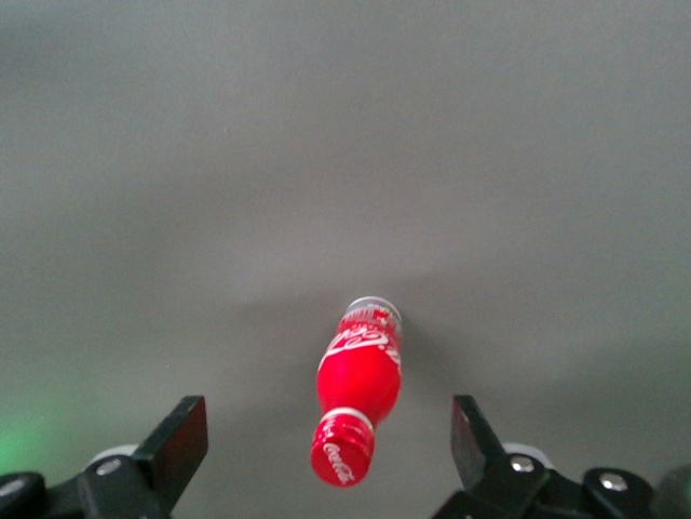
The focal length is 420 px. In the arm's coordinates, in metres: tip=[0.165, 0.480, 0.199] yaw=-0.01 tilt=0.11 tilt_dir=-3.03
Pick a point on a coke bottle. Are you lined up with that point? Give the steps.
Coke bottle: at (357, 389)
Going straight down, the gripper lands at: (365, 288)
Gap right in the image ~ 0.007 m
Gap up in the image ~ -0.021 m
Image right, in the arm's axes = (cos(yaw), sin(yaw)) = (cos(-0.01), sin(-0.01)) = (1.000, -0.010)
Image up, in the arm's axes = (-sin(yaw), cos(yaw)) = (0.010, 1.000)
Move = gap right * image right + gap up * image up = 0.007 * (1.000, -0.010) + (-0.021) * (0.010, 1.000) = (0.007, -0.021) m
Goal = tip + move = (0.165, 0.480) + (0.007, -0.021) = (0.172, 0.459) m
Length of the move = sqrt(0.007**2 + (-0.021)**2) = 0.022 m
Lined up (within 0.02 m)? 0.022 >= 0.02, so no
